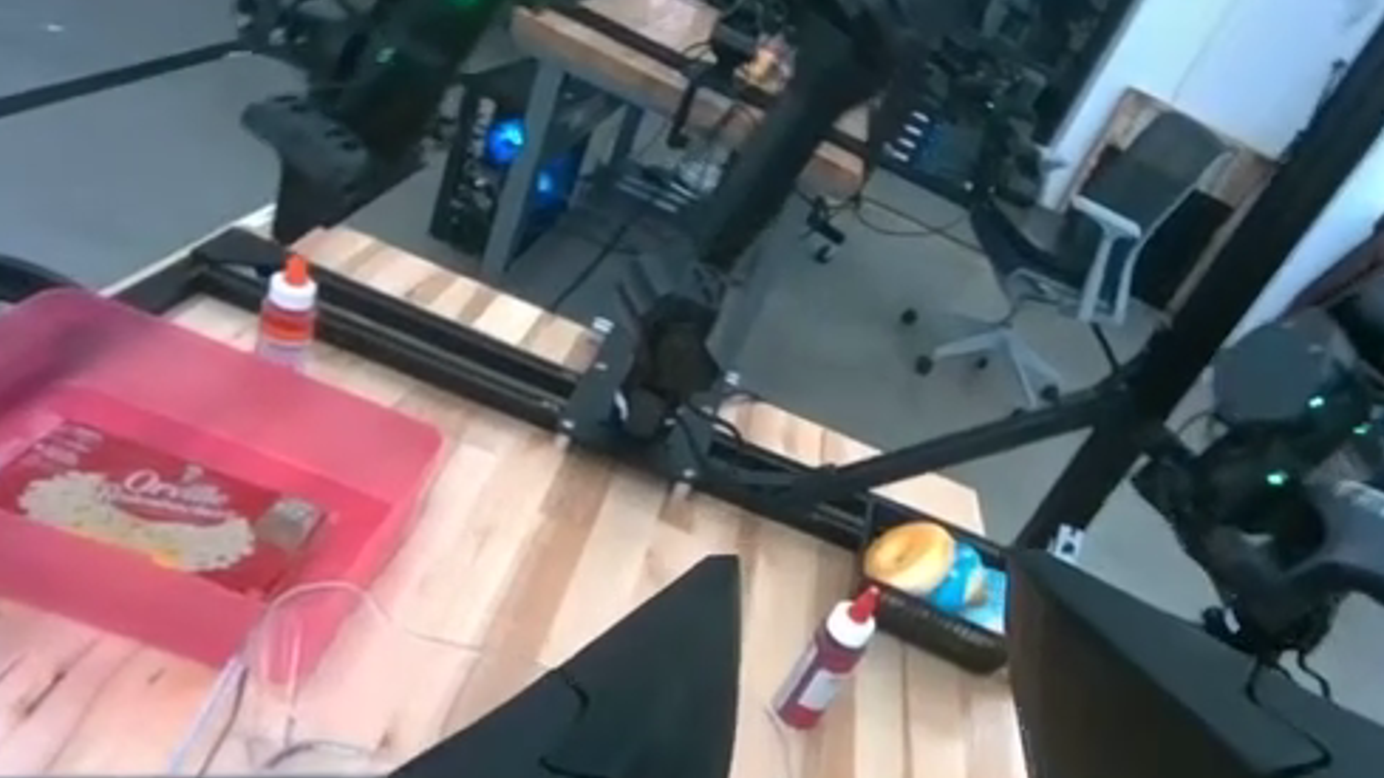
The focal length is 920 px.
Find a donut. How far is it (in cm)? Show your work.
Position in the image: (912, 550)
Edges: (876, 541), (950, 570)
Size in pixels = √((950 - 876)² + (570 - 541)²) = 79 px
True size ≈ 6.3 cm
Distance = focal length · true size / size in pixels = 920 · 6.3 / 79 = 73.4 cm
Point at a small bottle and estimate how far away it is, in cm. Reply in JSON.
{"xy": [842, 637], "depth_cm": 58.8}
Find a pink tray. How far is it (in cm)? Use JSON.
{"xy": [75, 357], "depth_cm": 59.0}
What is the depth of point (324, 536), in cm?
58.1
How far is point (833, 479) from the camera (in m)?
0.799
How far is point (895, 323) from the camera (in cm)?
348.6
